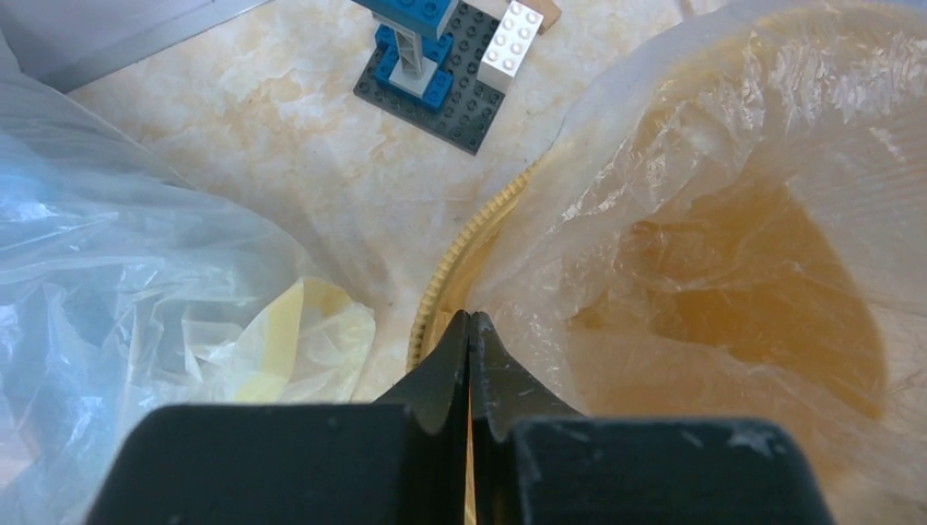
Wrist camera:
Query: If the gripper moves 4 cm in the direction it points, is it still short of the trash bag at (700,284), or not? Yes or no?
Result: yes
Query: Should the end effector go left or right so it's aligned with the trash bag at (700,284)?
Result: right
